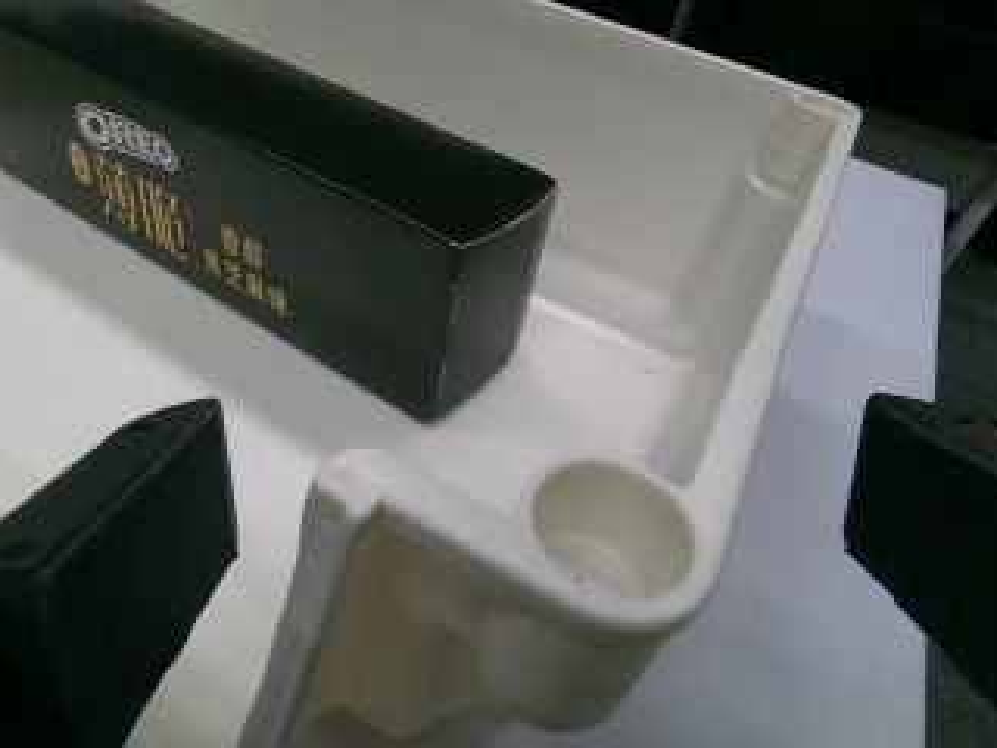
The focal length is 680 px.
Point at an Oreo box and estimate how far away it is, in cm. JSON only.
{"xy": [244, 219], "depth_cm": 17.5}
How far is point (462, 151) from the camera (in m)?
0.17
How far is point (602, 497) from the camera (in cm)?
6.9
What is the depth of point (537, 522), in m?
0.07
